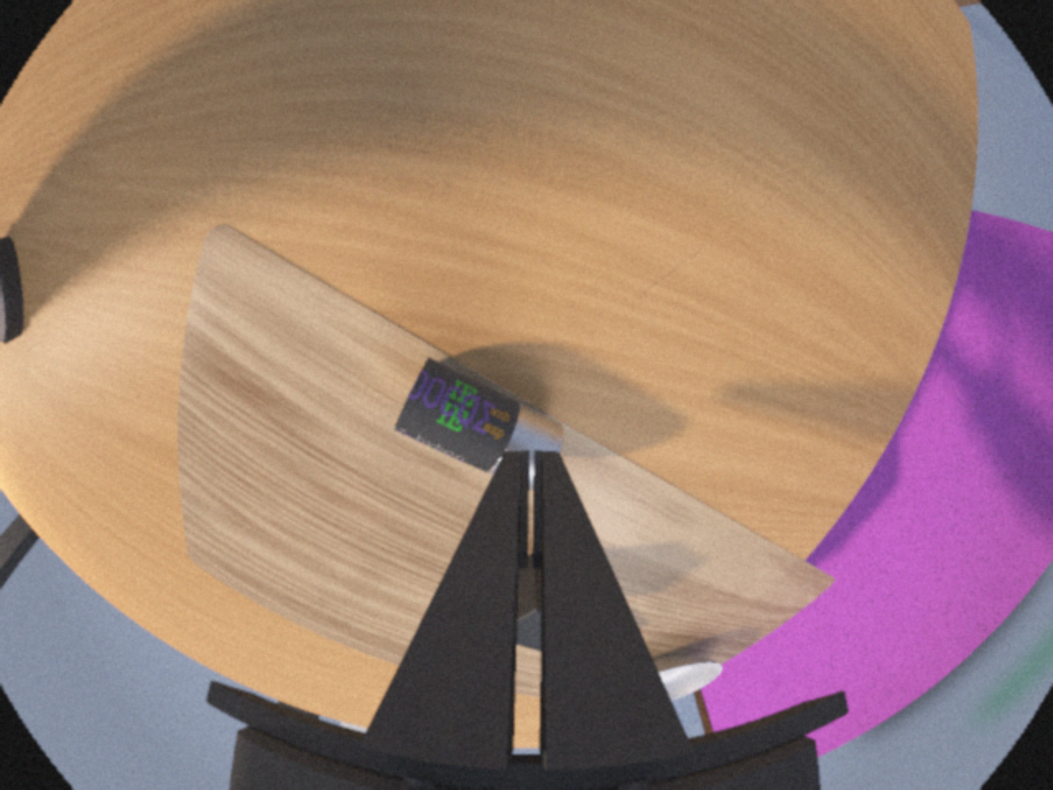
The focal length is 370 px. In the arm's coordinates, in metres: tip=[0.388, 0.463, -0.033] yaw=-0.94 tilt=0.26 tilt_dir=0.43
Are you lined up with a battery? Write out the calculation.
Battery: pixel (473, 420)
Spot straight below the gripper: (529, 424)
Gap right in the picture ≈ -0.016 m
Gap up in the picture ≈ 0.005 m
Picture right, in the arm's axes = (cos(yaw), sin(yaw)) = (cos(-0.94), sin(-0.94)) = (0.590, -0.808)
Picture up, in the arm's axes = (-sin(yaw), cos(yaw)) = (0.808, 0.590)
Move = gap right × picture right + gap up × picture up = -0.016 × (0.590, -0.808) + 0.005 × (0.808, 0.590) = (-0.005, 0.016) m
Goal = tip + move = (0.388, 0.463) + (-0.005, 0.016) = (0.383, 0.479) m
Length of the move = √((-0.005)² + 0.016²) = 0.017 m
Lined up (within 0.02 m)? 0.017 < 0.02, so yes
